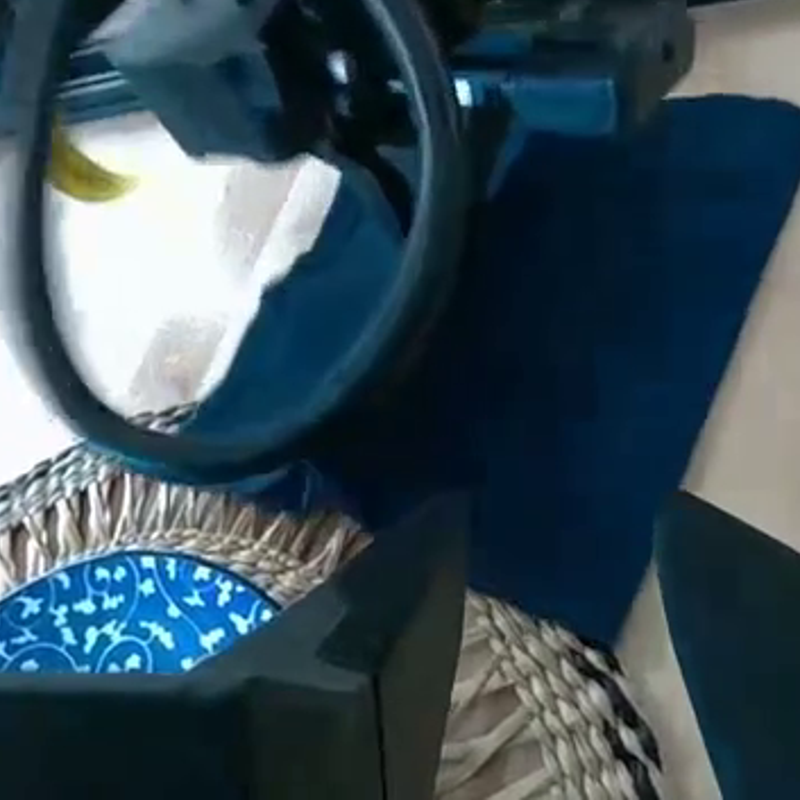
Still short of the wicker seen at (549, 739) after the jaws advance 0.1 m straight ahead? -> No.
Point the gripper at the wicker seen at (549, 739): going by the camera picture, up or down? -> down
